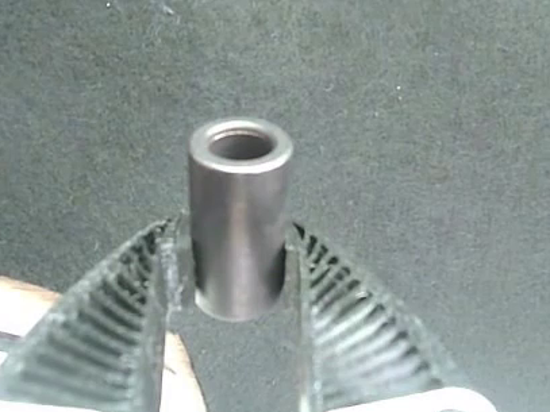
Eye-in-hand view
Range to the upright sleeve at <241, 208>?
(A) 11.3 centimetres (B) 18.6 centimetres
A
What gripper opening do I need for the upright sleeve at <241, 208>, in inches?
0.7 inches
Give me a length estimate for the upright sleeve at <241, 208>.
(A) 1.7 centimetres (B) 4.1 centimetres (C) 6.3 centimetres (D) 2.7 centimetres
B
